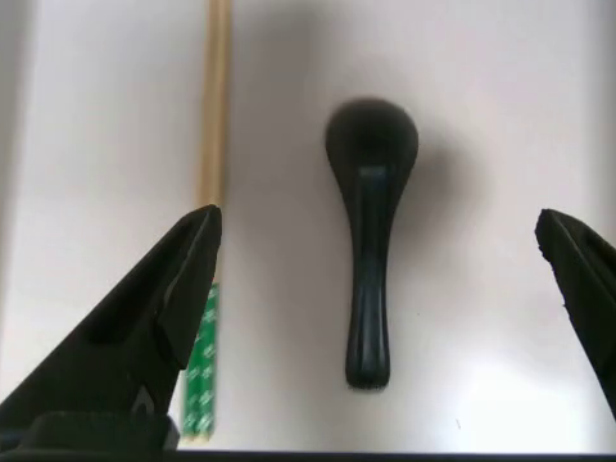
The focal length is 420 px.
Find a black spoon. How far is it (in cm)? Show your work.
Location: (372, 257)
Edge pixels: (371, 99), (371, 389)
Span in the image = 389 - 99 = 290 px
Actual span ~ 13.9 cm
Depth = focal length * actual span / span in the image = 420 * 13.9 / 290 = 20.1 cm
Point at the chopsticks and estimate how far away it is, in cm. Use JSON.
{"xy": [213, 141], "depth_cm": 21.1}
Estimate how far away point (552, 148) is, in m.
0.212
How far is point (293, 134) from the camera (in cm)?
21.4
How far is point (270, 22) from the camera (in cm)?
22.0
